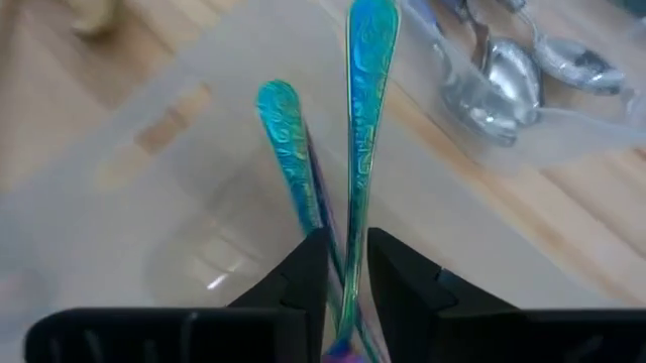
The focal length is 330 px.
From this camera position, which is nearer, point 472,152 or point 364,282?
point 364,282

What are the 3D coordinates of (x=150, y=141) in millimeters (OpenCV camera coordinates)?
(-95, -24, 182)

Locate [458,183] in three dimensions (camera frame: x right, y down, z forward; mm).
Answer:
(77, -1, 182)

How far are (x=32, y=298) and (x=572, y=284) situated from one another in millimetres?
274

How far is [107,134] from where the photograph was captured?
0.599 feet

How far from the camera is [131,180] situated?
0.176m

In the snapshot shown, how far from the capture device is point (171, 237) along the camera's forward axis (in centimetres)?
16.9

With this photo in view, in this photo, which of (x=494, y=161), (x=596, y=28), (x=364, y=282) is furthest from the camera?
(x=596, y=28)

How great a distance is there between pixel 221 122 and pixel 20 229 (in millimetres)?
116

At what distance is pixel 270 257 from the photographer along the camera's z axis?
16.8 cm

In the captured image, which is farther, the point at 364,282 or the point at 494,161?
the point at 494,161

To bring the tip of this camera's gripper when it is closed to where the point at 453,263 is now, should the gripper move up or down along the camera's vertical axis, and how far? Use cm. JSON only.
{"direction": "down", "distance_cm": 2.3}

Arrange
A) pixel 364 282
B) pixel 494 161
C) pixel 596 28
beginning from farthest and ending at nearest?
pixel 596 28
pixel 494 161
pixel 364 282

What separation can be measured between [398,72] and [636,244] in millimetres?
161

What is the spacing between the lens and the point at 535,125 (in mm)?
191

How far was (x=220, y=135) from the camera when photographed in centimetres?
18.4

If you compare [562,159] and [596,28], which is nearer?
[562,159]

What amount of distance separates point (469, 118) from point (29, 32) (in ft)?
0.863

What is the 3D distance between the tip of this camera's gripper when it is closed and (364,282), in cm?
6.4

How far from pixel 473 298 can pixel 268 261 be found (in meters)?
0.120

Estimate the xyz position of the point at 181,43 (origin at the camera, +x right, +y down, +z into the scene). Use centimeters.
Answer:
(-8.5, -8.6, 19.8)

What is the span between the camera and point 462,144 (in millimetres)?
187

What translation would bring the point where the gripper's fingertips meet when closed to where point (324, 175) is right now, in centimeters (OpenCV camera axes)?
(-0.8, -2.3, 7.1)

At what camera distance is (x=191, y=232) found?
0.170 meters

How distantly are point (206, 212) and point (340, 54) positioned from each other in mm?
121

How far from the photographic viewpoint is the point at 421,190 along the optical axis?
180 mm

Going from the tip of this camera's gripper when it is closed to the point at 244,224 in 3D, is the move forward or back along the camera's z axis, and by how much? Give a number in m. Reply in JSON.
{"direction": "forward", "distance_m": 0.063}
